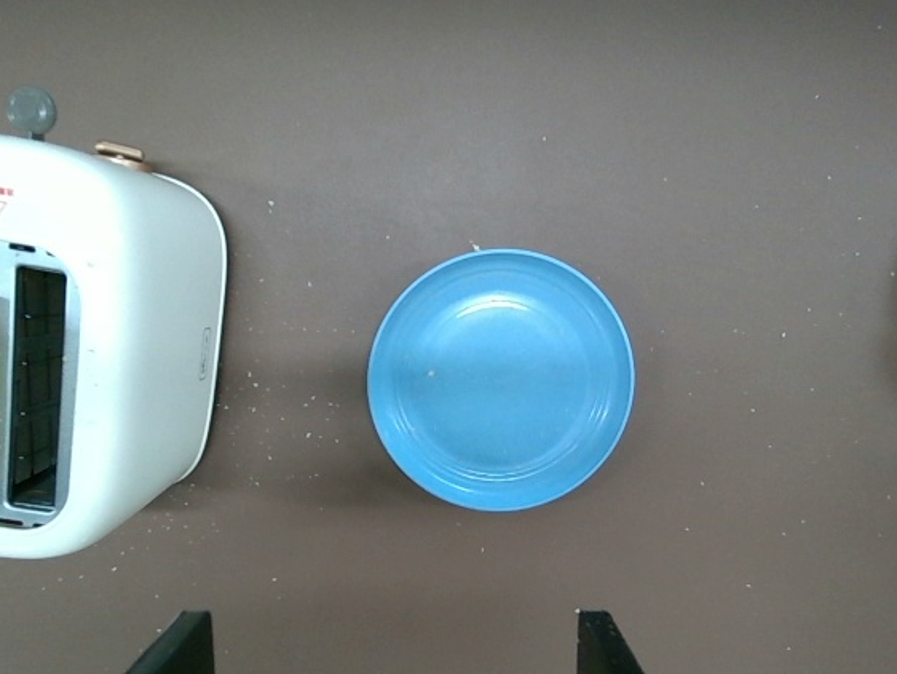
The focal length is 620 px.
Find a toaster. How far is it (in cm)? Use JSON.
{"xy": [96, 251], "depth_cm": 30.3}
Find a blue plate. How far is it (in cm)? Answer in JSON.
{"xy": [500, 371], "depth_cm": 47.9}
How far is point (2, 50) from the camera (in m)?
0.43
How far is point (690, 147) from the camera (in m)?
0.46
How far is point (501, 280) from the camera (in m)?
0.46
